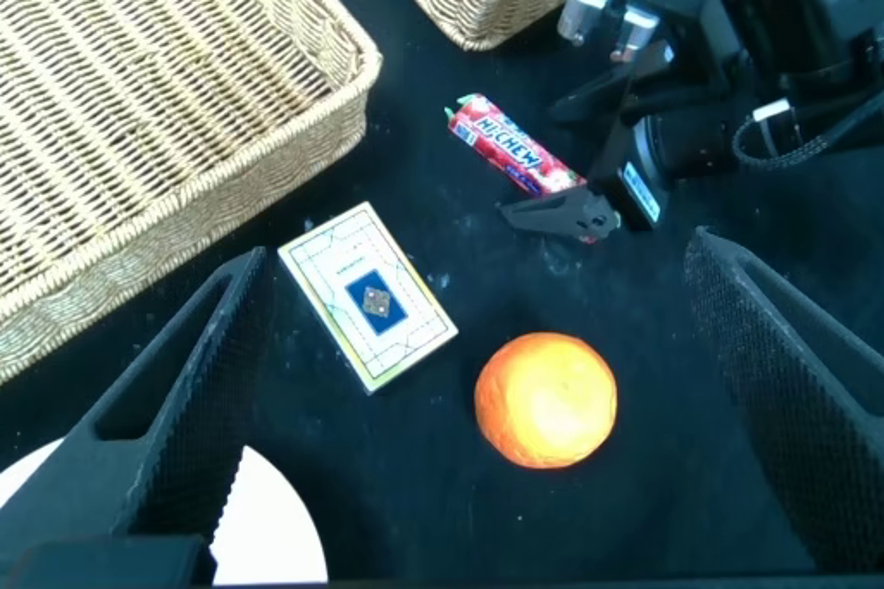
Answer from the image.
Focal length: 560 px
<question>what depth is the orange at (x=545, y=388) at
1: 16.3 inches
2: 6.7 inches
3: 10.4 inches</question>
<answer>3</answer>
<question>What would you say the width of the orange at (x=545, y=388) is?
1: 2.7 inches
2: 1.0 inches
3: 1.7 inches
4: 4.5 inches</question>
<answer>1</answer>
